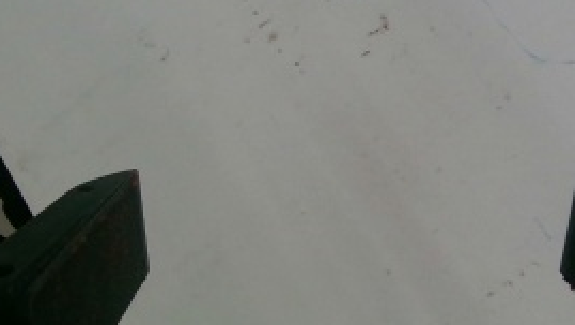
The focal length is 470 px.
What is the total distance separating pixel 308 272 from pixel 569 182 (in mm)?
156

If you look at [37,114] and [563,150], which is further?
[37,114]

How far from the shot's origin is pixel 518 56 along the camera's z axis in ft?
0.864

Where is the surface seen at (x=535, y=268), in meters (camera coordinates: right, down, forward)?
(0.138, 0.059, 0.252)

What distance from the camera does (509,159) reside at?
25.9 centimetres

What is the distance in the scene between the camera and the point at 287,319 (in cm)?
26.8

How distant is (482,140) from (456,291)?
0.287 feet

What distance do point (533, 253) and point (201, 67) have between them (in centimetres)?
22.2

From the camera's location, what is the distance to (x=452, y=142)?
26.4 cm

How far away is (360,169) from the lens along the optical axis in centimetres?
27.0

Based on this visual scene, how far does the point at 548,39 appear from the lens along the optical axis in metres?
0.262

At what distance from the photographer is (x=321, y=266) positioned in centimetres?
26.8

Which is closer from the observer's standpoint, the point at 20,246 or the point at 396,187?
the point at 20,246

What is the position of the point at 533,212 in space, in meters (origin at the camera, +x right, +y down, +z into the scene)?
(0.138, 0.028, 0.254)

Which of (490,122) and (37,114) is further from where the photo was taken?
(37,114)

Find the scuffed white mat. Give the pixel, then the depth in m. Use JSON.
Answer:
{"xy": [370, 120], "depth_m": 0.272}

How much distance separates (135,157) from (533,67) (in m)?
0.243

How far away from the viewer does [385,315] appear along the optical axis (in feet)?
0.855
